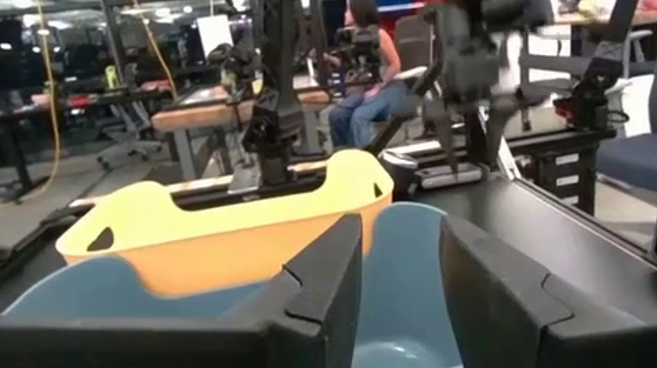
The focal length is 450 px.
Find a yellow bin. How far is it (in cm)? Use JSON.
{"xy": [196, 251], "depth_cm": 33.7}
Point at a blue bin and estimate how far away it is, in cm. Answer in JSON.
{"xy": [407, 363], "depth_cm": 35.1}
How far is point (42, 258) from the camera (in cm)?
63.5
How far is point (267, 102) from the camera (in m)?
0.709
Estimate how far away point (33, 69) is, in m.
3.761
